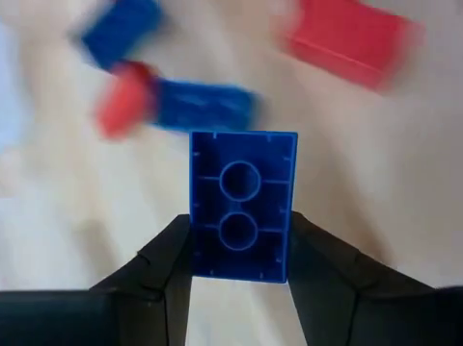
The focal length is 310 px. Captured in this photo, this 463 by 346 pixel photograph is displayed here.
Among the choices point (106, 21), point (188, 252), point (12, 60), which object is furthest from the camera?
point (12, 60)

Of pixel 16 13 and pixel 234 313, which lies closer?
pixel 234 313

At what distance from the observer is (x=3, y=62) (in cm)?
28.3

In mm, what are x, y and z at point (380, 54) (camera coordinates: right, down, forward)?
(75, -60, 165)

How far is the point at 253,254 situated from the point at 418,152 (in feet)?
0.445

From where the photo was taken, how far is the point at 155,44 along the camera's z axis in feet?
0.779

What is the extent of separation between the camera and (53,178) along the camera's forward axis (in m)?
0.255

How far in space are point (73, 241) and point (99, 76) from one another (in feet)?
0.454

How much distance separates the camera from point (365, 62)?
0.547 ft

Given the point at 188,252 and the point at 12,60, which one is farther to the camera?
the point at 12,60

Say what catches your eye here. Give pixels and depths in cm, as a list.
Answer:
- small blue studded plastic block (242, 206): 9.5 cm

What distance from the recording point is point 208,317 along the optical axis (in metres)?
0.209

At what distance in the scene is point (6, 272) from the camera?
262 mm

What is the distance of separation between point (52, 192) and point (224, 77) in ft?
0.567

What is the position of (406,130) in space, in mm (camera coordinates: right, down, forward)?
(100, -24, 186)

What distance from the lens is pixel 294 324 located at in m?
0.194

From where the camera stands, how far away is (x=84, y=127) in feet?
0.821

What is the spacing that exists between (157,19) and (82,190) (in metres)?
0.145
